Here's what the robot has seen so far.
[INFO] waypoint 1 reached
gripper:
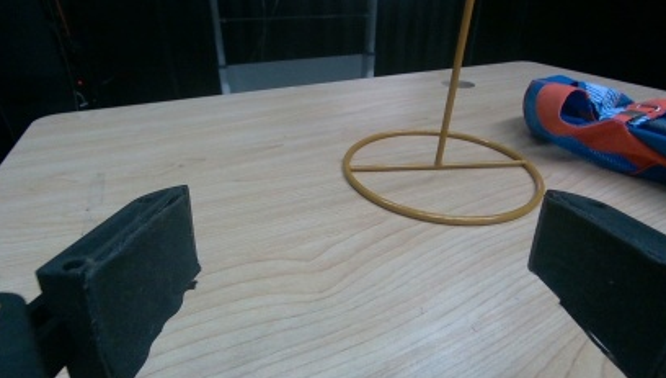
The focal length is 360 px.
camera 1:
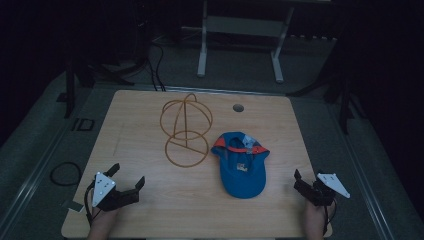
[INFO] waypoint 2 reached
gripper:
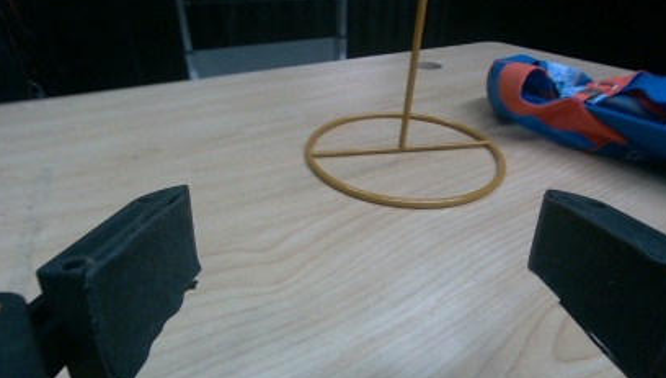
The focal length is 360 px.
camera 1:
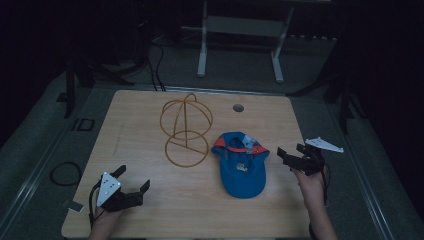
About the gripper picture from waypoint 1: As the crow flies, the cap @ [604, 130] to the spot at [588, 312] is 0.279 meters.
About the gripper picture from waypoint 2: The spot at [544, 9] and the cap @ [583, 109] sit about 1.312 meters from each other.
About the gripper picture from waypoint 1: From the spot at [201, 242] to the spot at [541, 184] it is 0.251 meters.
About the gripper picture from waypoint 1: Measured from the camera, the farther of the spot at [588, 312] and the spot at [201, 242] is the spot at [201, 242].
